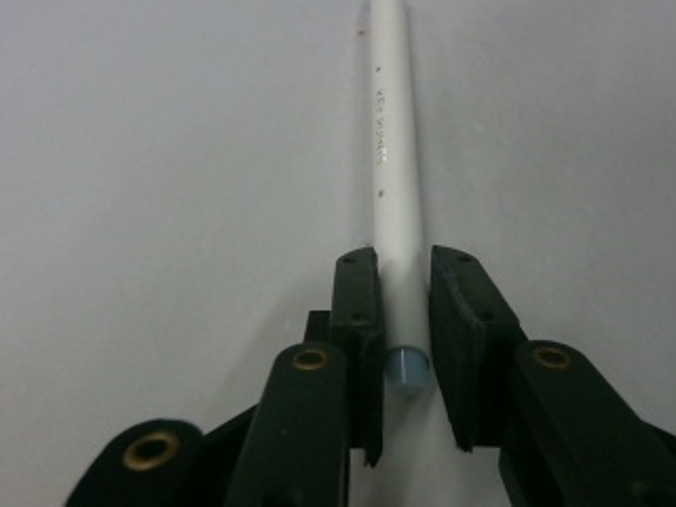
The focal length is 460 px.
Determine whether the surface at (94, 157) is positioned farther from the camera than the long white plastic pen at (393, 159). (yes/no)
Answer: yes
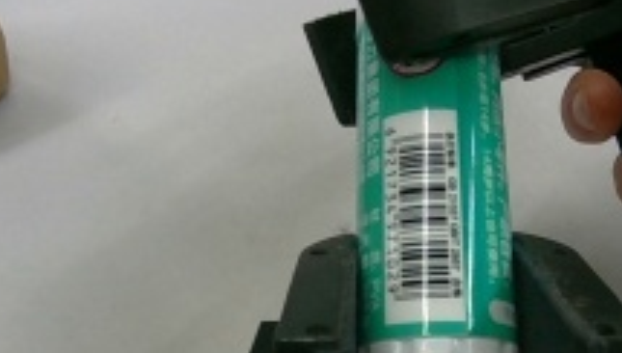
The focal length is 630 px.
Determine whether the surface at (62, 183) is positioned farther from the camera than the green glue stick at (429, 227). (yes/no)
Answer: yes
